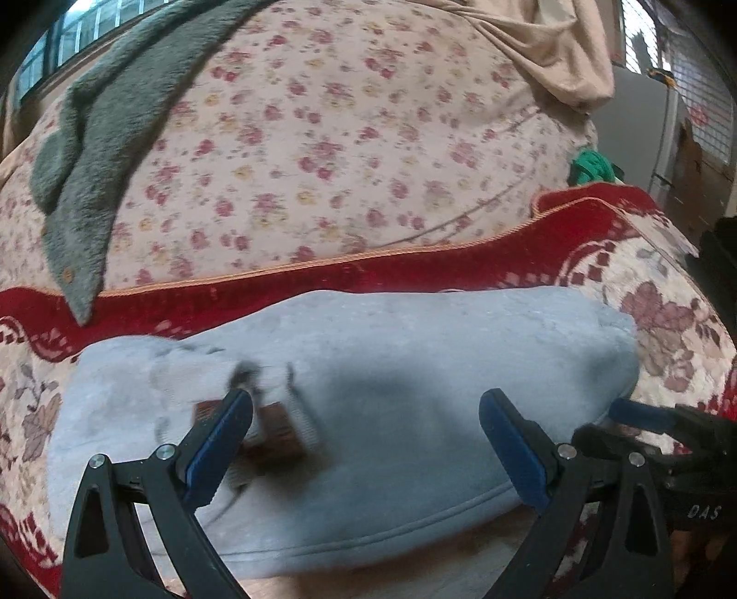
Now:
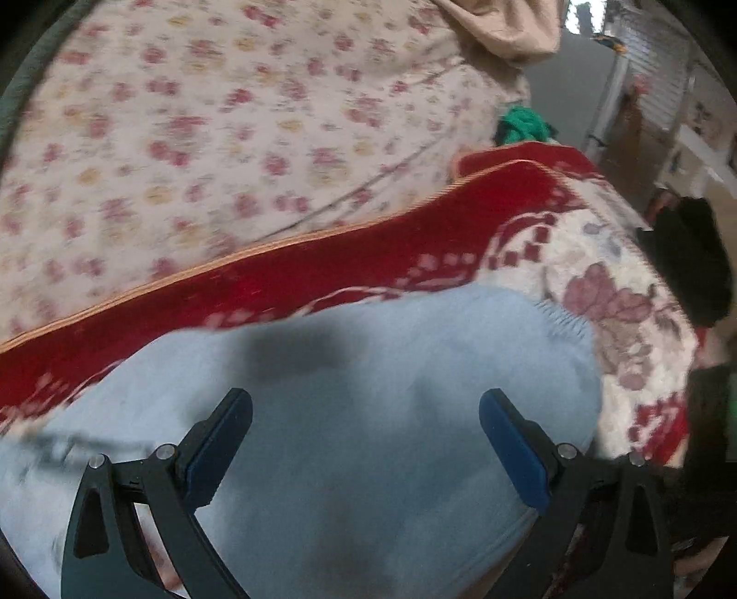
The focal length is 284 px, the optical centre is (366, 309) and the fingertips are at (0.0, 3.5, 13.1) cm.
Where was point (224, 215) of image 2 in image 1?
[358, 222]
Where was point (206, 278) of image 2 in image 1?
[338, 268]
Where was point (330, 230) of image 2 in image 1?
[438, 246]
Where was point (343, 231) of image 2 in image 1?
[448, 248]
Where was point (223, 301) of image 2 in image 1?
[351, 286]
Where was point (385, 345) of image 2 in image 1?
[470, 320]
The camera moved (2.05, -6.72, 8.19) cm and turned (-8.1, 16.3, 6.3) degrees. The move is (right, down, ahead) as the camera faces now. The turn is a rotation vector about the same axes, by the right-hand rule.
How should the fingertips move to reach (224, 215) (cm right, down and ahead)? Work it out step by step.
In image 1: (358, 222)
Lens distortion: too large to triangulate
Depth ≈ 27.2 cm
Right of the camera ≈ -15.6 cm
Down from the camera ≈ -10.4 cm
Offset = (right, down, depth) - fingertips = (-15.6, -10.4, 27.2) - (0.0, 3.5, 13.1) = (-15.6, -13.9, 14.1) cm
Between the fingers? no
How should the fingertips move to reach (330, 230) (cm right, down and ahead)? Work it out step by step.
In image 1: (438, 246)
Lens distortion: small
With the camera's turn undone = (438, 246) rotated by (8.1, -16.3, -6.3) degrees = (347, 201)
Parallax in y = 201 - 230 = -29 px
Pixels from centre = 201 - 309 = -108 px
Depth = (focal length · move down - pixels from centre · move ahead) / parallax = (284 · (-6.72) - (-108) · 8.19) / (-29) = (-1908.48 - (-884.52)) / (-29) = -1023.96 / (-29) = 35.3 cm
Right of the camera ≈ -4.5 cm
Down from the camera ≈ -10.1 cm
Offset = (right, down, depth) - fingertips = (-4.5, -10.1, 35.3) - (0.0, 3.5, 13.1) = (-4.5, -13.6, 22.2) cm
Between the fingers? no
